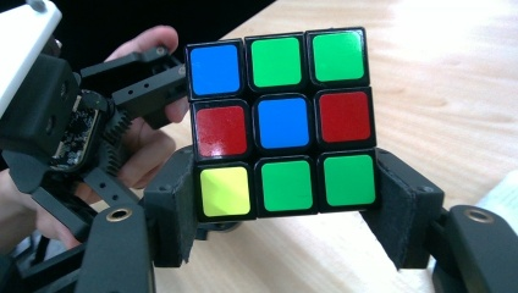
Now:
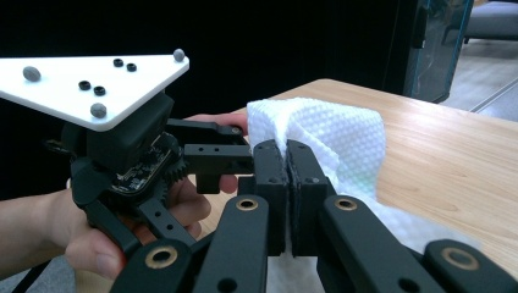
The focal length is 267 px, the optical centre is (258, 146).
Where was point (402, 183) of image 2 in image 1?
[386, 87]
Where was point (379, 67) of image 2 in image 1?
out of view
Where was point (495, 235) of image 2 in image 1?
[485, 121]
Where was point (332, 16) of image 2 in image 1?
out of view
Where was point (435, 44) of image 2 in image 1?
out of view
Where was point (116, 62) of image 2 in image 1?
moved
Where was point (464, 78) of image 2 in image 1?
out of view
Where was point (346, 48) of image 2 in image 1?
out of view
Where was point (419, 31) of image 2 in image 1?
out of view
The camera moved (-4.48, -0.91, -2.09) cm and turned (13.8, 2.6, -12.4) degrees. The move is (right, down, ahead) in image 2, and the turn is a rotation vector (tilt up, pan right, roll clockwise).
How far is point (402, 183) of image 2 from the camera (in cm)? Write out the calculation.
In image 1: (386, 87)
Lens distortion: small
With the camera's turn undone = (386, 87) rotated by (-13.8, -2.6, 12.4) degrees = (373, 179)
Disparity in x = 373 − 402 = -29 px
Pixels from centre = 373 − 258 = 115 px
Depth = (focal length × move right − pixels from centre × move ahead) / disparity = (267 × (-4.48) − 115 × (-2.09)) / (-29) = (-1196.16 − (-240.35)) / (-29) = -955.81 / (-29) = 33.0 cm
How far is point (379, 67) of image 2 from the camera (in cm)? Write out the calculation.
In image 1: out of view, so can't triangulate
Estimated depth ≈ 135.2 cm
